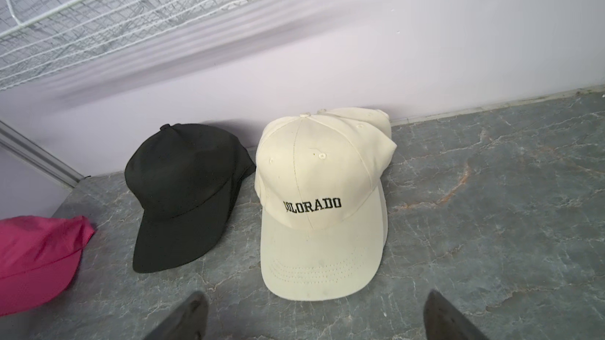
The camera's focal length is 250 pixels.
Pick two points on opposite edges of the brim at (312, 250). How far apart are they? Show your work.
Physical size ~ 17.3 cm
Endpoints: (261, 262), (386, 235)
Size in the image = sqrt((386 - 261)**2 + (262 - 235)**2) = 128 px
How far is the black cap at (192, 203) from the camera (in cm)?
37.0
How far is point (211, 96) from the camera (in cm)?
45.5
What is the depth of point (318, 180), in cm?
28.3
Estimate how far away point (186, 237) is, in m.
0.37
